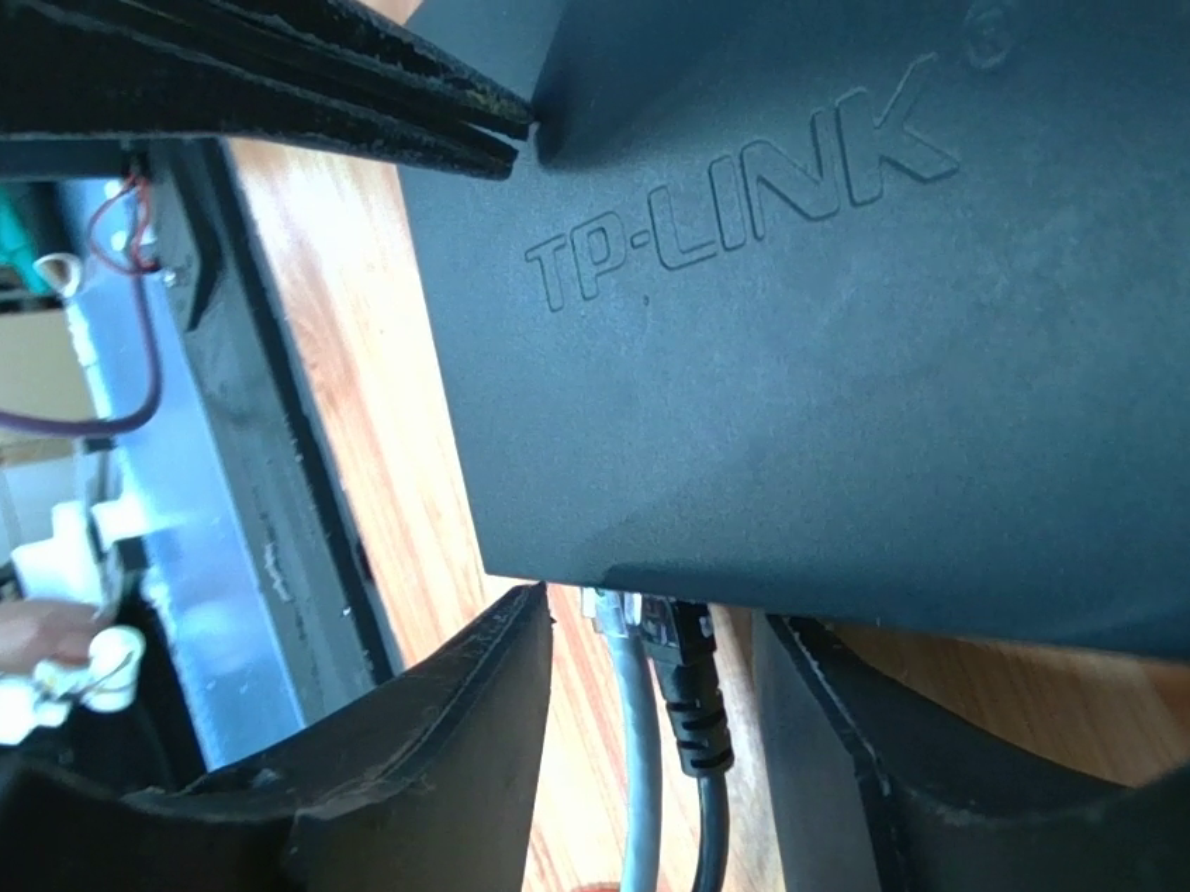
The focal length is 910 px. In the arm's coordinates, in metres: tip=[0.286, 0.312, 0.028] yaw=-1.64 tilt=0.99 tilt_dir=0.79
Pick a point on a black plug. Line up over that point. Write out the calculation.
Black plug: pixel (684, 666)
Where the gripper would land: (660, 608)
Offset right in the image ≈ 0.007 m
Offset up in the image ≈ -0.008 m
Image right, in the arm's axes = (cos(yaw), sin(yaw)) = (cos(-1.64), sin(-1.64)) = (-0.069, -0.998)
Image up, in the arm's axes = (-sin(yaw), cos(yaw)) = (0.998, -0.069)
Move = offset right × image right + offset up × image up = 0.007 × (-0.069, -0.998) + (-0.008) × (0.998, -0.069) = (-0.008, -0.006) m
Target = tip + move = (0.286, 0.312) + (-0.008, -0.006) = (0.278, 0.306) m
Distance to move = √((-0.008)² + (-0.006)²) = 0.010 m
Lined up already (within 0.02 m)? 0.010 < 0.02, so yes
